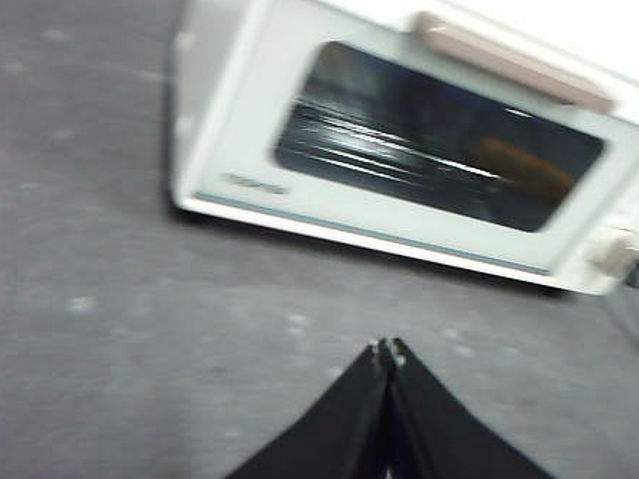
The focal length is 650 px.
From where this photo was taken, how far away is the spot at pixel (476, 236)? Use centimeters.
Maybe 47.2 centimeters.
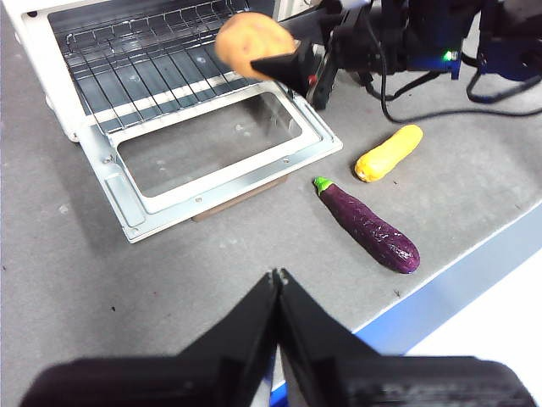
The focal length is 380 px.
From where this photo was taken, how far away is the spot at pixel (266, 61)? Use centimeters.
Maybe 38.3 centimeters.
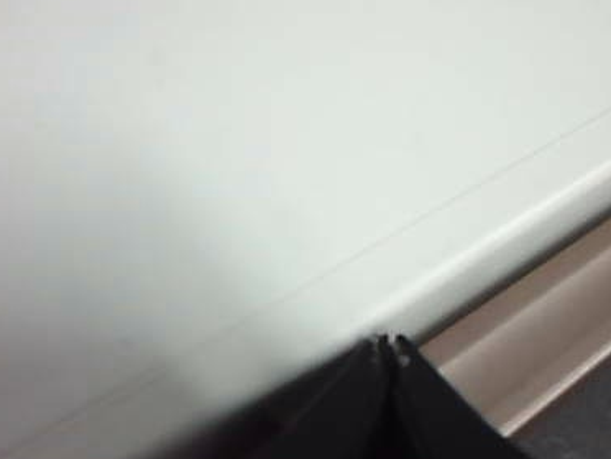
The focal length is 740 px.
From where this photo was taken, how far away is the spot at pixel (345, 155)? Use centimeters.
Maybe 15.6 centimeters.
